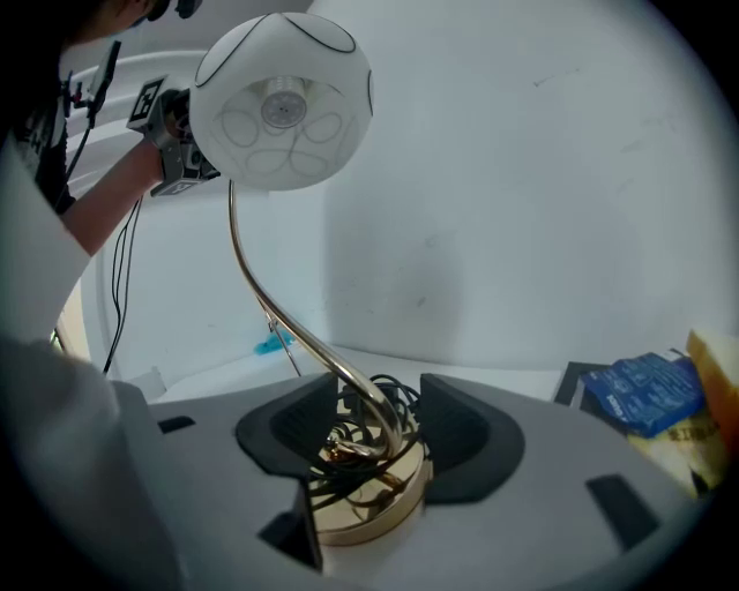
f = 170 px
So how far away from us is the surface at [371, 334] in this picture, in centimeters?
38.0 cm.
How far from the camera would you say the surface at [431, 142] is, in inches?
7.3 in or so.
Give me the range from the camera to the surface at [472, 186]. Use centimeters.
Its depth is about 17.0 cm.
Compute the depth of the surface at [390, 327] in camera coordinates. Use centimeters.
Somewhere near 33.0 cm.
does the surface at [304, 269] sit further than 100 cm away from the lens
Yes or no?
No.
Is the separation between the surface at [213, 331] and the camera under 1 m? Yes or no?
Yes.
